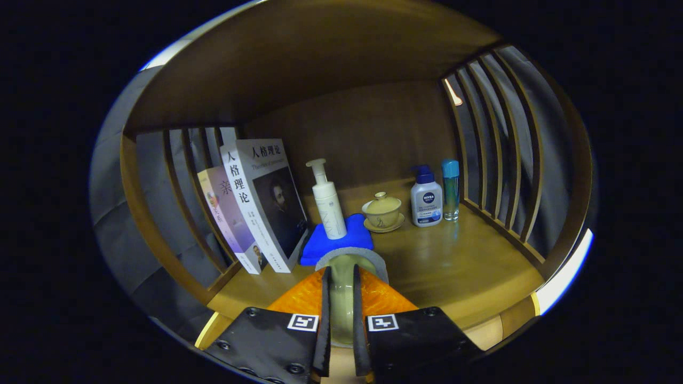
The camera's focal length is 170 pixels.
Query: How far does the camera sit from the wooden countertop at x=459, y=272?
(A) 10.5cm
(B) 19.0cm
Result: (B) 19.0cm
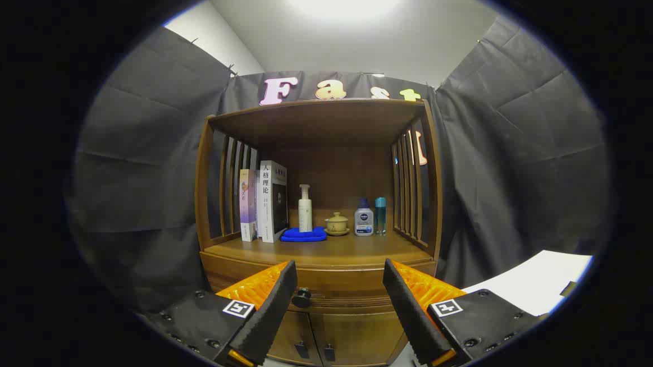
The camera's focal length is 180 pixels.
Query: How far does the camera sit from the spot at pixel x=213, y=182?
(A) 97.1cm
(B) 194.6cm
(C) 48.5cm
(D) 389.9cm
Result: (A) 97.1cm
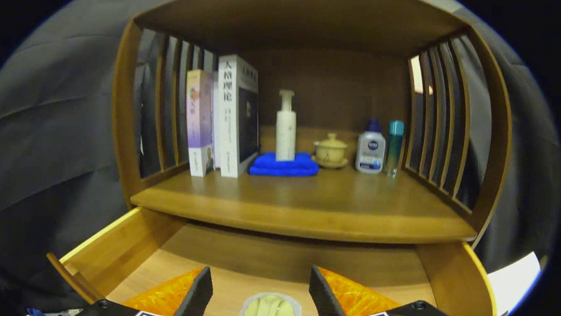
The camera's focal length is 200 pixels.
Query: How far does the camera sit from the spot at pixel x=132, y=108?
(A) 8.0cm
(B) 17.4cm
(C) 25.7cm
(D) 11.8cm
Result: (C) 25.7cm
